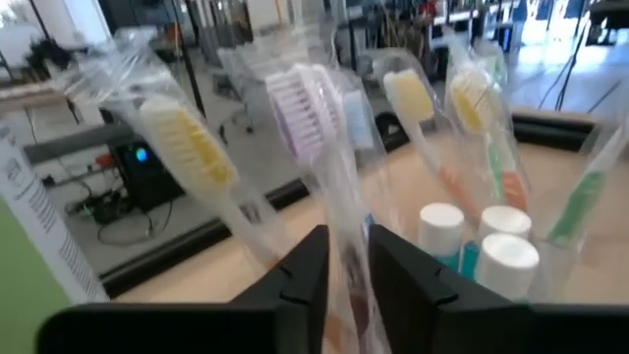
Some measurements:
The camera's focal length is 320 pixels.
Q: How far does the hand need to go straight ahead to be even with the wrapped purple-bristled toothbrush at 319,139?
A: approximately 0.6 cm
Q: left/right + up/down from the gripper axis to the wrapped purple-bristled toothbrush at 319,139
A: left: 0.9 cm, up: 3.2 cm
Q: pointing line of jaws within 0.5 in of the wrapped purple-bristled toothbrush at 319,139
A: no
